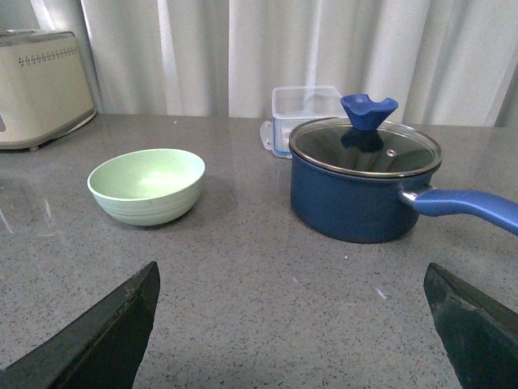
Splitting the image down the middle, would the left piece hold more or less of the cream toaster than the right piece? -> more
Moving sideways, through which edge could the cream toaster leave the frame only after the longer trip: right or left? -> right
